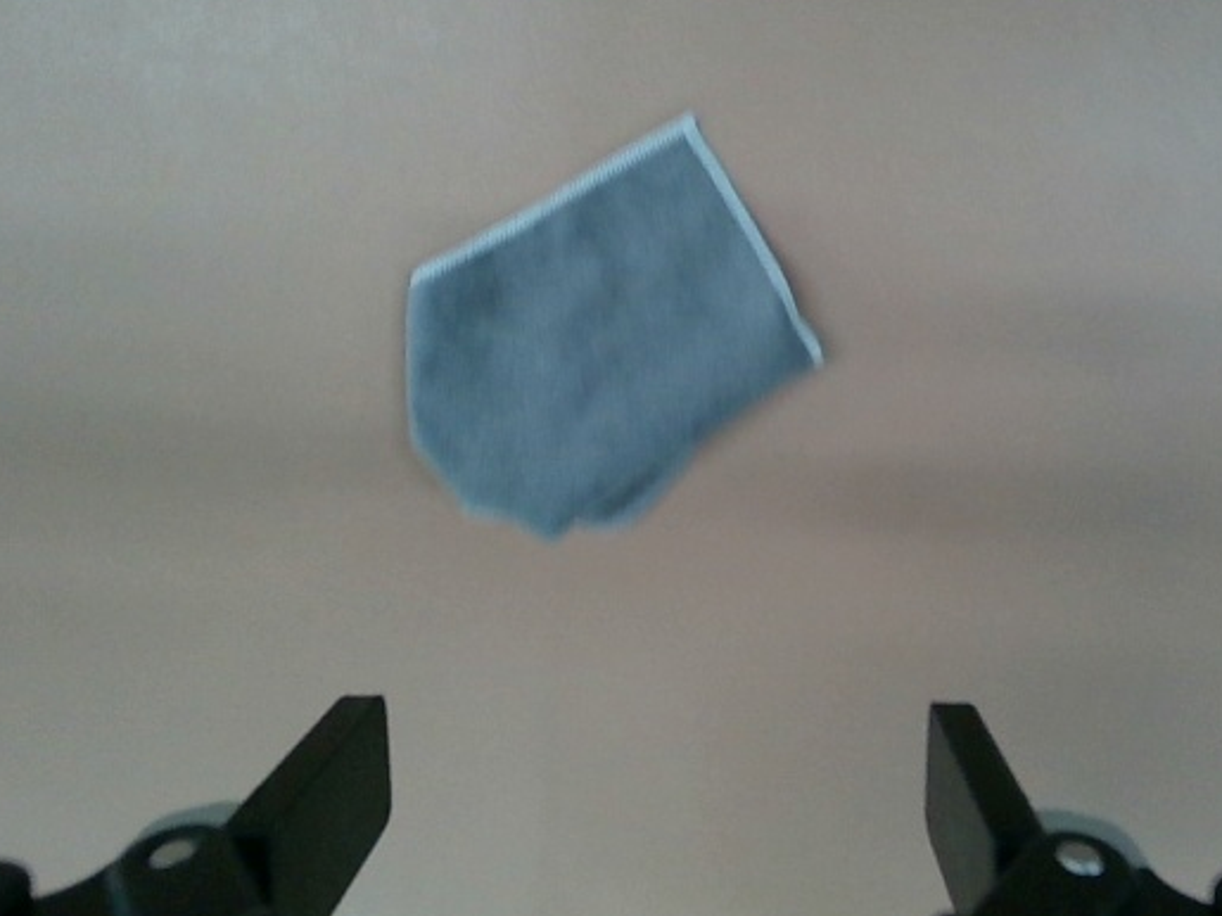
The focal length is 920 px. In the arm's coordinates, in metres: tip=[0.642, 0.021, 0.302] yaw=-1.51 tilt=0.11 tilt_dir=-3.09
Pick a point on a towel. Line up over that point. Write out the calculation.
Towel: pixel (594, 347)
Spot straight below the gripper: (699, 371)
Offset right in the image ≈ -0.050 m
Offset up in the image ≈ 0.012 m
Image right, in the arm's axes = (cos(yaw), sin(yaw)) = (cos(-1.51), sin(-1.51)) = (0.061, -0.998)
Image up, in the arm's axes = (-sin(yaw), cos(yaw)) = (0.998, 0.061)
Move = offset right × image right + offset up × image up = -0.050 × (0.061, -0.998) + 0.012 × (0.998, 0.061) = (0.009, 0.051) m
Goal = tip + move = (0.642, 0.021) + (0.009, 0.051) = (0.651, 0.072) m
Distance to move = √(0.009² + 0.051²) = 0.052 m
Lined up before the move (within 0.02 m)? 0.052 ≥ 0.02, so no
